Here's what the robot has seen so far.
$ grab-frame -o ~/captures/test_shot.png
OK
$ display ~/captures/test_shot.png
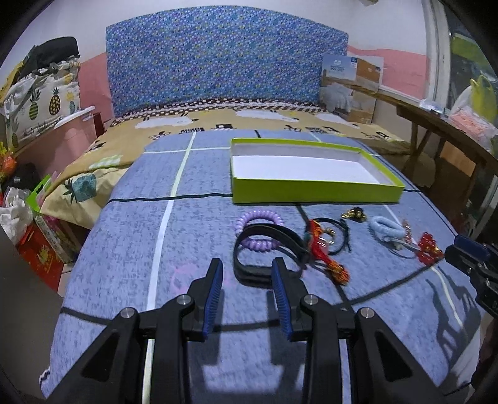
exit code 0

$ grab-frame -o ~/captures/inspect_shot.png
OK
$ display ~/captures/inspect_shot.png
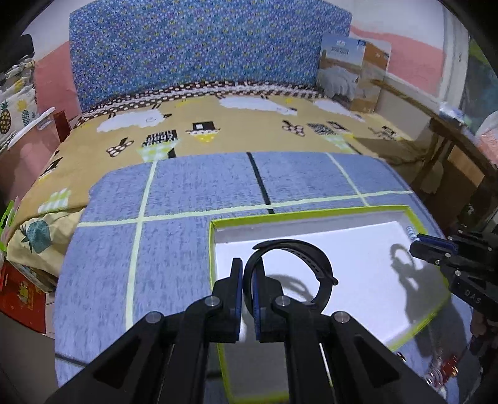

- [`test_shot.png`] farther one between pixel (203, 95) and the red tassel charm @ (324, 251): pixel (203, 95)
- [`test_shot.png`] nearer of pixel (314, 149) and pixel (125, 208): pixel (125, 208)
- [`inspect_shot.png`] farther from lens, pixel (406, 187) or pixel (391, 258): pixel (406, 187)
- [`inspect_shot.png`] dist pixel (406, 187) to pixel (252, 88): 1040 millimetres
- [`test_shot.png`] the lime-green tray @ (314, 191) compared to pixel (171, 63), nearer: the lime-green tray @ (314, 191)
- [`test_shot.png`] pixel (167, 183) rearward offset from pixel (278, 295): 169 millimetres
